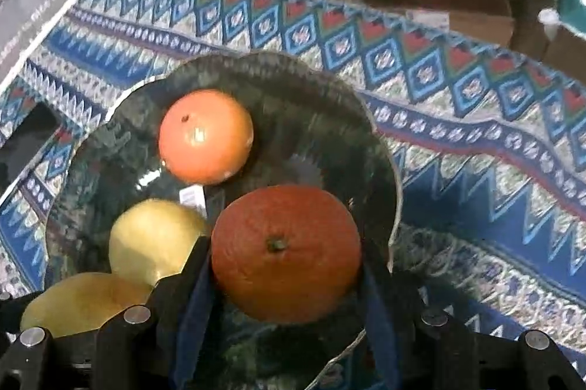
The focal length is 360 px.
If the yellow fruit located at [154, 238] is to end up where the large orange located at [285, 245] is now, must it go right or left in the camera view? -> right
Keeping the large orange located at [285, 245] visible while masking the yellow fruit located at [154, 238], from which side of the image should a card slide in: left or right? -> left
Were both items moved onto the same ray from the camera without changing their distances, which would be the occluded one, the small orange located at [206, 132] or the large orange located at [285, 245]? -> the small orange
